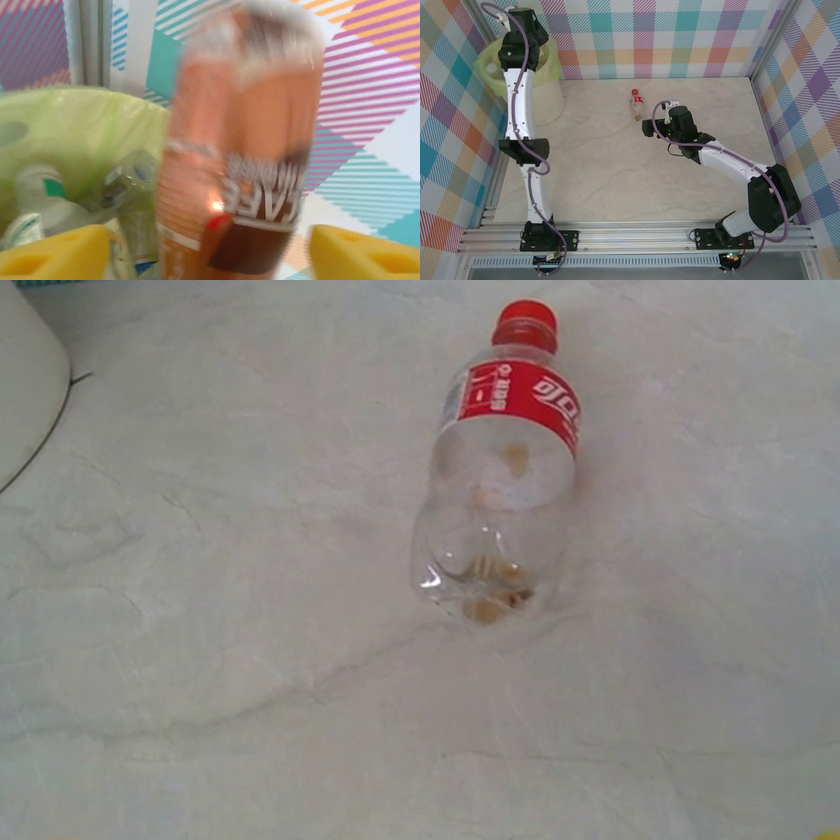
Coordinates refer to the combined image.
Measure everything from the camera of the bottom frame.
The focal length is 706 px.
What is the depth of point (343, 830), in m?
0.28
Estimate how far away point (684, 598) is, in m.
0.29
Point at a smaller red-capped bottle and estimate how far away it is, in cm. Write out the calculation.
Location: (496, 479)
Endpoints: (434, 450), (576, 473)
Size in the image = √((576 − 434)² + (473 − 450)²) = 144 px
True size ≈ 5.9 cm
Distance = focal length × true size / size in the image = 706 × 5.9 / 144 = 28.9 cm
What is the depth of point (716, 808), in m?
0.24
